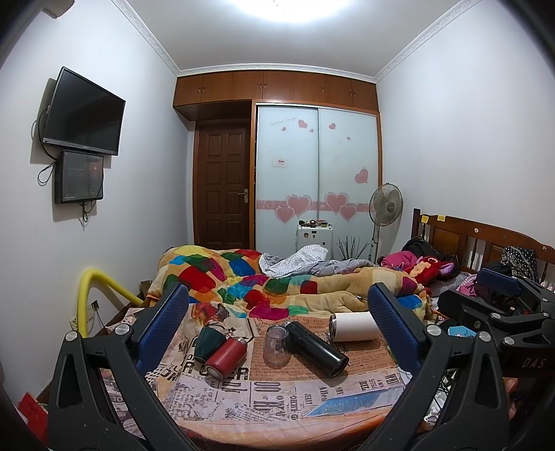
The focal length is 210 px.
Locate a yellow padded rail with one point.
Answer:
(83,300)

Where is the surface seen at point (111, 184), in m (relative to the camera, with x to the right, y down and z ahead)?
(-1.237, -0.291, 1.214)

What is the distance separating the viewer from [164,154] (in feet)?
6.863

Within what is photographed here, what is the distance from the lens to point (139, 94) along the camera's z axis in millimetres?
1340

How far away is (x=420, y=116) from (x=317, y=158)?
123.0 cm

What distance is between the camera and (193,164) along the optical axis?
2.817 m

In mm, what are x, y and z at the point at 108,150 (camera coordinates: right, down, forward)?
(-1152, -494, 1041)

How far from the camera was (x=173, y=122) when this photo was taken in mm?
2204

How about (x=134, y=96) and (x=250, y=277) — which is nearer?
(x=250, y=277)

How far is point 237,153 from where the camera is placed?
9.325 feet

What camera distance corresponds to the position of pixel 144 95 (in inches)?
56.64

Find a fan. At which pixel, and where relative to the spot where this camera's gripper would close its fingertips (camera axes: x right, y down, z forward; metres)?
(385, 207), offset (1.019, -0.182, 1.713)

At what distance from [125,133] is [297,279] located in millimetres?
1698

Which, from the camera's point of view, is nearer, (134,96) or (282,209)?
(134,96)

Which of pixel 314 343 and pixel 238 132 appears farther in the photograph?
pixel 238 132

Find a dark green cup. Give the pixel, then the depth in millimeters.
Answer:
(206, 343), 435 millimeters

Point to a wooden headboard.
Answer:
(485, 243)

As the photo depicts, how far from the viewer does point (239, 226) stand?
299.8 centimetres

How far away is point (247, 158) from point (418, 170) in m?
2.166

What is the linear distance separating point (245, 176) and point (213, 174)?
0.469m

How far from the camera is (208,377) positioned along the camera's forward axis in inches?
15.00

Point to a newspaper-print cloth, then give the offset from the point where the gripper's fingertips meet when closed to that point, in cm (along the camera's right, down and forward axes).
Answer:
(278, 391), offset (0.0, 32.7, 22.3)

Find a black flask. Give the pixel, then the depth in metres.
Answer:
(315, 348), 0.429 metres
